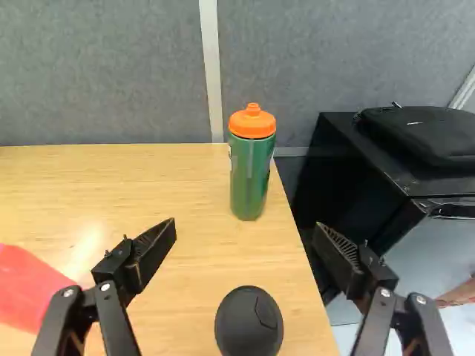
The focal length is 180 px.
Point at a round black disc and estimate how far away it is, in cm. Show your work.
Position in the image: (250, 323)
Endpoints: (214, 320), (282, 320)
Apparent size = 282 − 214 = 68 px
Actual size ≈ 9.3 cm
Distance from the camera = focal length × actual size / apparent size = 180 × 9.3 / 68 = 24.6 cm
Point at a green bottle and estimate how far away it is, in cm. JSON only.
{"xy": [251, 169], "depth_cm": 28.3}
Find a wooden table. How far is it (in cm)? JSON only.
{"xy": [171, 179], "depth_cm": 47.1}
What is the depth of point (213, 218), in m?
0.375
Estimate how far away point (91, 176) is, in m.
0.463
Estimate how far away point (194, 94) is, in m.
0.543
